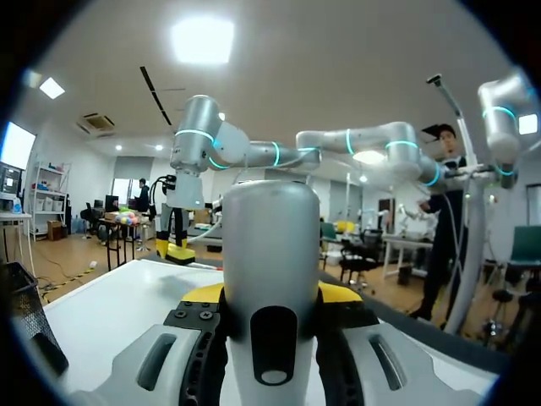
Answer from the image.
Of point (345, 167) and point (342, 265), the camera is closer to point (342, 265).
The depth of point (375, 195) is 16.0 feet.
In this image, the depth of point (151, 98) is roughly 6.3 feet.
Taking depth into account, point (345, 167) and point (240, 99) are 11.1 feet apart.
